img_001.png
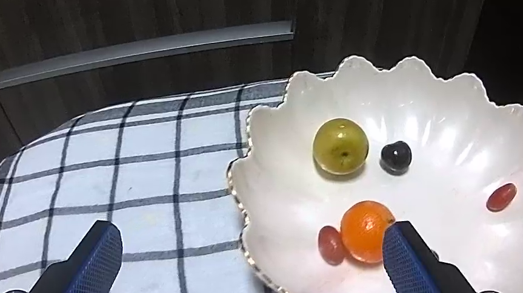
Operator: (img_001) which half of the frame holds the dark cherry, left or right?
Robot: Right
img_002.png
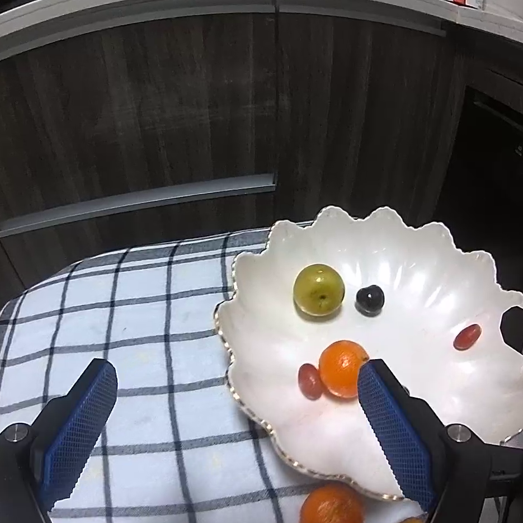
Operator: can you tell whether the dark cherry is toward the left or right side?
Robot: Right
